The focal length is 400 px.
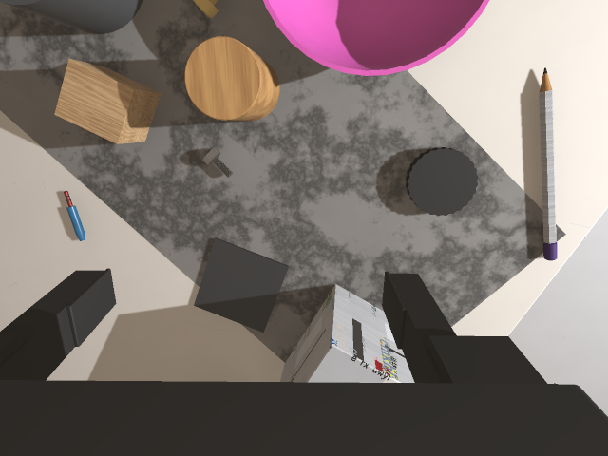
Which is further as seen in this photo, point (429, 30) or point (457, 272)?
point (457, 272)

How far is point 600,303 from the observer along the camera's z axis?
1003 millimetres

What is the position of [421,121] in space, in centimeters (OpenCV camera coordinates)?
(8.9, -8.1, 30.2)

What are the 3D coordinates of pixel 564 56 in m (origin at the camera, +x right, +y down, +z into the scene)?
(0.184, -0.121, 0.281)

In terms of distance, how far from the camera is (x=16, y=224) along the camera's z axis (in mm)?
359

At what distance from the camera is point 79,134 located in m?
0.33

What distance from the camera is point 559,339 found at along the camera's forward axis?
103.8 cm

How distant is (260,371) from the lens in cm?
37.2

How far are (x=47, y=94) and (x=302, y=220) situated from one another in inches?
9.18

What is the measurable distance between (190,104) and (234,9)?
0.08 metres

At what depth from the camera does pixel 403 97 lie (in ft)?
0.98

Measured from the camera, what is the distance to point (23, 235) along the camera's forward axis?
36.1cm

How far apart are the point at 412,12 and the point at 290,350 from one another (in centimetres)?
28.9

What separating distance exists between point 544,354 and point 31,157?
46.93 inches

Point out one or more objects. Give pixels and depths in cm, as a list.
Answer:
- tile [240, 285]: 34.8 cm
- plug [75, 218]: 34.5 cm
- cap [441, 180]: 29.8 cm
- cylinder [230, 81]: 24.1 cm
- block [106, 103]: 28.1 cm
- pencil [547, 168]: 29.3 cm

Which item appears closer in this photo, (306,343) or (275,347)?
(306,343)

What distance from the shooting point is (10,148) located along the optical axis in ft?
1.12

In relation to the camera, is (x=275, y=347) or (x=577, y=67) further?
(x=275, y=347)
